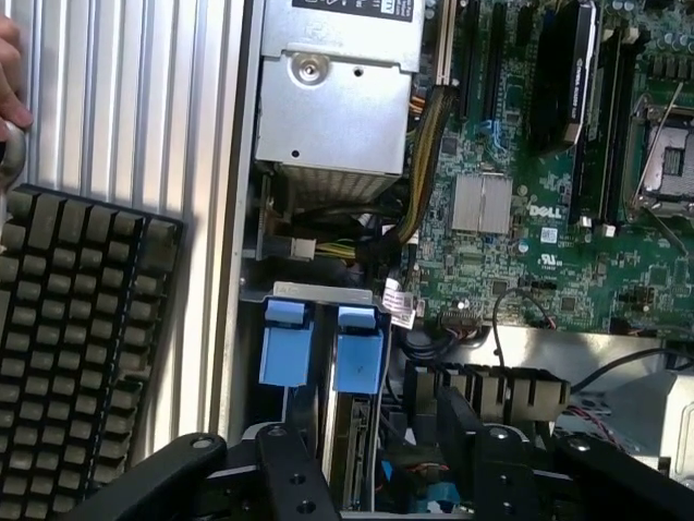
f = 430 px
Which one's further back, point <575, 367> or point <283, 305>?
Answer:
point <575, 367>
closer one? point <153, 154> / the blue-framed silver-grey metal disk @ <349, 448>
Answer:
the blue-framed silver-grey metal disk @ <349, 448>
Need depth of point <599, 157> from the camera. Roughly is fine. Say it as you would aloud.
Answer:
three hundred fifteen millimetres
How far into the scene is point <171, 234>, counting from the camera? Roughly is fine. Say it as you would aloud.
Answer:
three hundred eighteen millimetres
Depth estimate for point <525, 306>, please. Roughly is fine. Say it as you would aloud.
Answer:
three hundred forty-three millimetres
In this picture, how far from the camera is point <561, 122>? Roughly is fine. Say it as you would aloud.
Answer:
two hundred seventy-four millimetres
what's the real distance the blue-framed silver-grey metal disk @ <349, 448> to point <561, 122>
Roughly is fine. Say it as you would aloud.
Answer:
two hundred thirty-six millimetres
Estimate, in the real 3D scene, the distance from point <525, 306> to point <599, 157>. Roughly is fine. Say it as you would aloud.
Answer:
one hundred twenty-four millimetres
